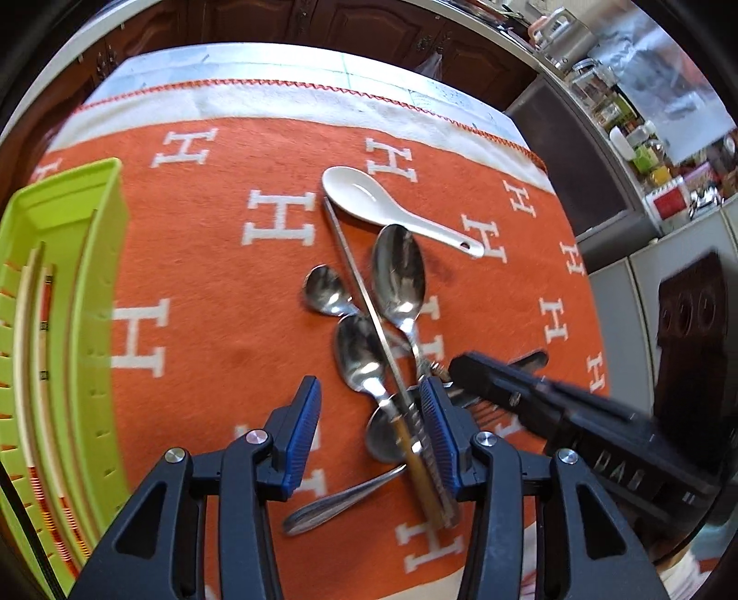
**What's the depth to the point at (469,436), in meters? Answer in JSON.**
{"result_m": 0.079}

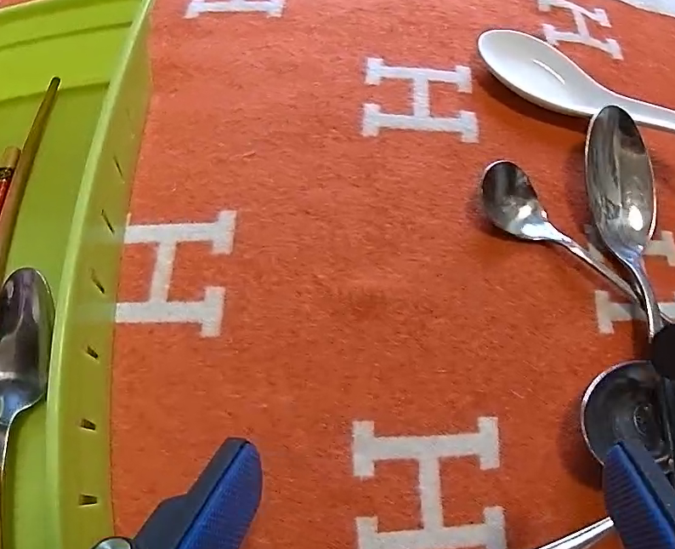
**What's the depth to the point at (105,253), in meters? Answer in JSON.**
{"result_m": 0.152}

